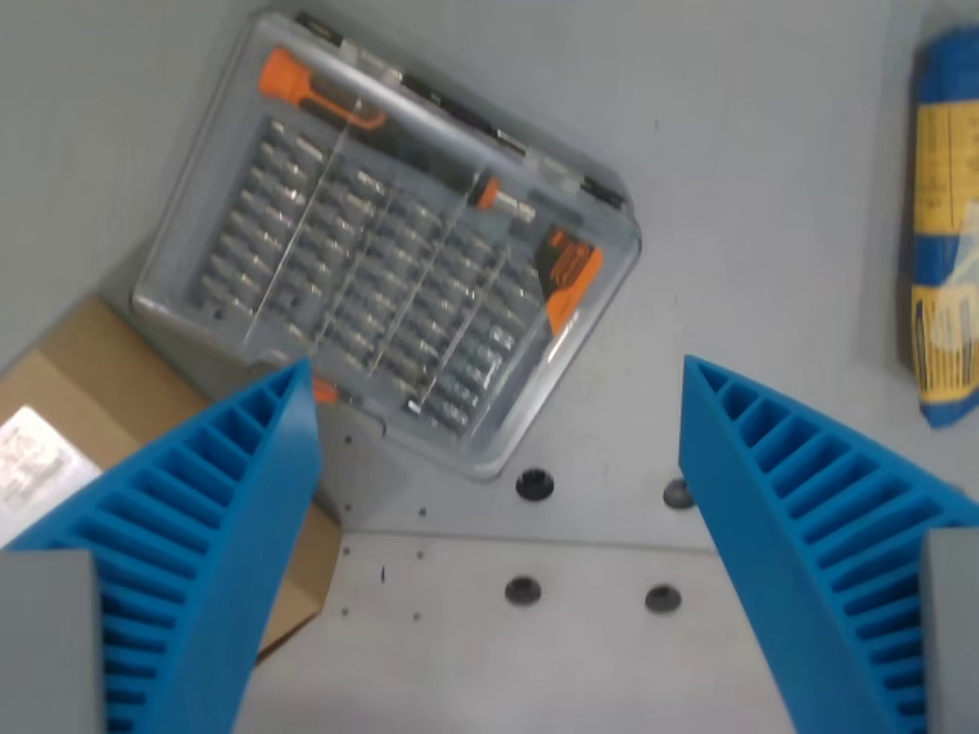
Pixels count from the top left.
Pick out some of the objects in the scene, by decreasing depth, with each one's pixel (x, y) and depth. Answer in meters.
clear plastic screwdriver bit set: [436, 269], 0.374 m
blue and yellow package: [946, 274], 0.369 m
brown cardboard box: [92, 376], 0.359 m

